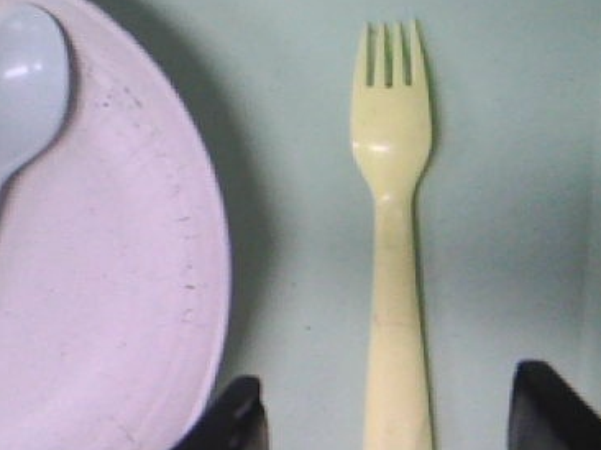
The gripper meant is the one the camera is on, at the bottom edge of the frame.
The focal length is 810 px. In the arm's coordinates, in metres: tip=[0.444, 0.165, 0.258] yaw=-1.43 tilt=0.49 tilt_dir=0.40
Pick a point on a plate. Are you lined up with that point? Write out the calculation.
Plate: pixel (79, 312)
Spot straight below the gripper: (462, 359)
Error right in the image ≈ -0.121 m
Error up in the image ≈ 0.018 m
Image right, in the arm's axes = (cos(yaw), sin(yaw)) = (cos(-1.43), sin(-1.43)) = (0.140, -0.990)
Image up, in the arm's axes = (-sin(yaw), cos(yaw)) = (0.990, 0.140)
Move = error right × image right + error up × image up = -0.121 × (0.140, -0.990) + 0.018 × (0.990, 0.140) = (0.001, 0.122) m
Goal = tip + move = (0.444, 0.165) + (0.001, 0.122) = (0.445, 0.287) m
Length of the move = √(0.001² + 0.122²) = 0.122 m
Lined up (within 0.02 m)? 0.122 ≥ 0.02, so no
